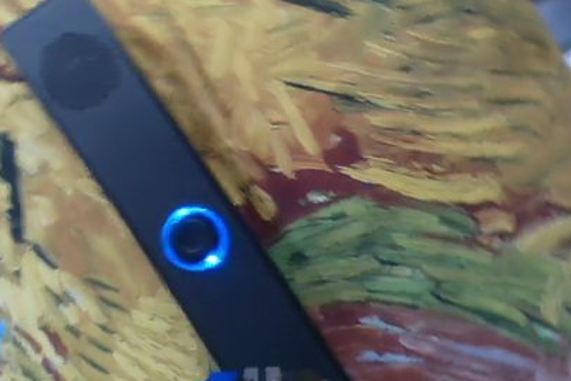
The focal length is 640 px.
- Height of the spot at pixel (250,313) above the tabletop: 5.3 cm.
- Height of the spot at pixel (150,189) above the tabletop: 5.4 cm.
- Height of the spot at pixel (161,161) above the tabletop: 5.5 cm.
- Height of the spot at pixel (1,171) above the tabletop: 0.0 cm.
